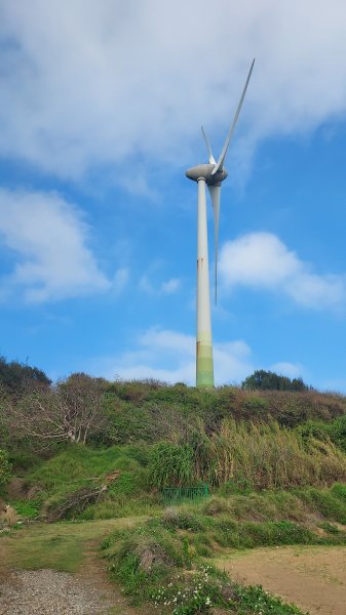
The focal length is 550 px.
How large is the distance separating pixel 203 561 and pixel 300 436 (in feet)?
41.6

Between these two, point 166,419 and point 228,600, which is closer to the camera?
point 228,600

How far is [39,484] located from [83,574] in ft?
36.6

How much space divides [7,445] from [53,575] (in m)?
15.8

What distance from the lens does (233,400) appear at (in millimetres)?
28484

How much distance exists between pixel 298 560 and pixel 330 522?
4.34 metres

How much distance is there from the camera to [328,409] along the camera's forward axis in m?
28.0

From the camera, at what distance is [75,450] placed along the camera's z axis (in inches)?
880

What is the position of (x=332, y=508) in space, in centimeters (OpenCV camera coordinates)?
(402, 510, 1395)

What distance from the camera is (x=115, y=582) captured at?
7664 millimetres

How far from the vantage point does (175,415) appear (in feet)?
80.2

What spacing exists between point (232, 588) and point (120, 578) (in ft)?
6.87

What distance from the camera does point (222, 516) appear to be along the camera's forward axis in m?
12.1

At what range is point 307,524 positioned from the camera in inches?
495

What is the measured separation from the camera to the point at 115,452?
2148 cm

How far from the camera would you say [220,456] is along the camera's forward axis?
681 inches

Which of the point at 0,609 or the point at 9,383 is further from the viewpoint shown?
the point at 9,383

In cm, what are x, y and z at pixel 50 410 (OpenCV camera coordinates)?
(-532, 449, 2402)

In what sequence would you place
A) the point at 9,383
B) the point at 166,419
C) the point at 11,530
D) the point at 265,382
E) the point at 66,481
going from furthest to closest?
1. the point at 265,382
2. the point at 9,383
3. the point at 166,419
4. the point at 66,481
5. the point at 11,530

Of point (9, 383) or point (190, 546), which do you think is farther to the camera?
point (9, 383)

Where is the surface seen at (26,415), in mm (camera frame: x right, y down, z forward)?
(-6274, 4628, 23562)

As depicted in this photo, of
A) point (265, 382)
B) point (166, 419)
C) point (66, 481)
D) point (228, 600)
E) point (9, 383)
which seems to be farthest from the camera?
point (265, 382)

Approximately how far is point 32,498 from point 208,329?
18846mm
